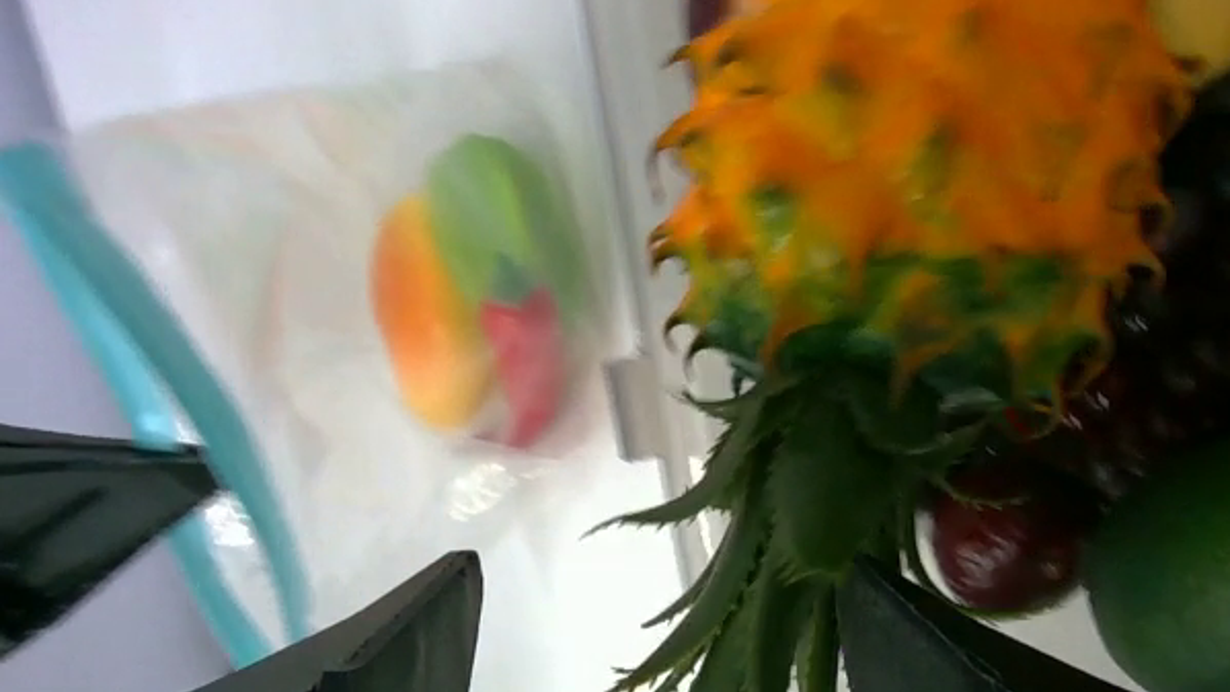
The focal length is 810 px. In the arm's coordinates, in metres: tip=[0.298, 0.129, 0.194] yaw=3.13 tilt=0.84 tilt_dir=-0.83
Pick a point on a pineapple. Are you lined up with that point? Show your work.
Pineapple: at (914, 146)
Spot straight below the gripper: (974, 396)
Gap right in the picture: about 0.028 m, ignoring height (the point only appears left of the landing spot because of the viewpoint)
Gap up in the picture: about 0.074 m
Picture right, in the arm's axes = (cos(yaw), sin(yaw)) = (cos(3.13), sin(3.13)) = (-1.000, 0.012)
Picture up, in the arm's axes = (-sin(yaw), cos(yaw)) = (-0.012, -1.000)
Move = gap right * picture right + gap up * picture up = 0.028 * (-1.000, 0.012) + 0.074 * (-0.012, -1.000) = (-0.029, -0.074) m
Target = tip + move = (0.298, 0.129) + (-0.029, -0.074) = (0.269, 0.055) m
Distance to move = sqrt((-0.029)^2 + (-0.074)^2) = 0.079 m
Lined up (within 0.02 m)? 0.079 >= 0.02, so no
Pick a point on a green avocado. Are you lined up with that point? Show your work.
Green avocado: at (1202, 559)
Spot straight below the gripper: (974, 396)
Gap right in the picture: about 0.080 m
Gap up in the picture: about -0.008 m
Picture right, in the arm's axes = (cos(yaw), sin(yaw)) = (cos(3.13), sin(3.13)) = (-1.000, 0.012)
Picture up, in the arm's axes = (-sin(yaw), cos(yaw)) = (-0.012, -1.000)
Move = gap right * picture right + gap up * picture up = 0.080 * (-1.000, 0.012) + (-0.008) * (-0.012, -1.000) = (-0.080, 0.009) m
Target = tip + move = (0.298, 0.129) + (-0.080, 0.009) = (0.218, 0.138) m
Distance to move = sqrt((-0.080)^2 + 0.009^2) = 0.081 m
Lined up (within 0.02 m)? 0.081 >= 0.02, so no
